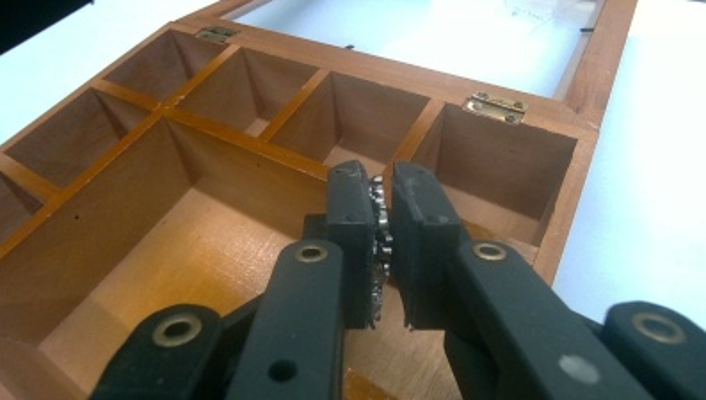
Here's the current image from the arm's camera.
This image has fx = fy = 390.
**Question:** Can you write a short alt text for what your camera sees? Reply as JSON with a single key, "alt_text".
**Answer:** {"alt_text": "Black gripper jaws holding a silvery metal item above an open wooden box with compartments"}

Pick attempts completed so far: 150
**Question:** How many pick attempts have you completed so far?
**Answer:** 150 pick attempts

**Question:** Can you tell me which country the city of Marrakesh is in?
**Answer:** Marrakesh is in Morocco.

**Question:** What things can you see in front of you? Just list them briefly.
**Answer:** Gripper fingers, a silvery metal item, a compartmented box, hinges

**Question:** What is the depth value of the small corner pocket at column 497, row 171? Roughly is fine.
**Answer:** around 19 cm

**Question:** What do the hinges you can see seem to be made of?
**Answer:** They seem to be made of brass-coloured metal.

